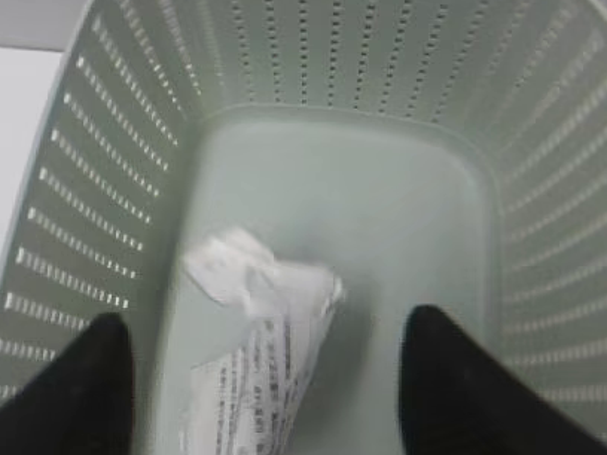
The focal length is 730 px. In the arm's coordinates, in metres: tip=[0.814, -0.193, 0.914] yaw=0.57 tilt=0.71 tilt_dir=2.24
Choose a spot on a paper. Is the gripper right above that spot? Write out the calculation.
Paper: at (249, 391)
Going straight down, the gripper lands at: (296, 397)
Gap right in the picture ~ -0.016 m
Gap up in the picture ~ 0.002 m
Picture right, in the arm's axes = (cos(yaw), sin(yaw)) = (cos(0.57), sin(0.57)) = (0.842, 0.540)
Picture up, in the arm's axes = (-sin(yaw), cos(yaw)) = (-0.540, 0.842)
Move = gap right * picture right + gap up * picture up = -0.016 * (0.842, 0.540) + 0.002 * (-0.540, 0.842) = (-0.015, -0.007) m
Goal = tip + move = (0.814, -0.193) + (-0.015, -0.007) = (0.799, -0.200) m
Distance to move = sqrt((-0.015)**2 + (-0.007)**2) = 0.017 m
Lined up (within 0.02 m)? 0.017 < 0.02, so yes
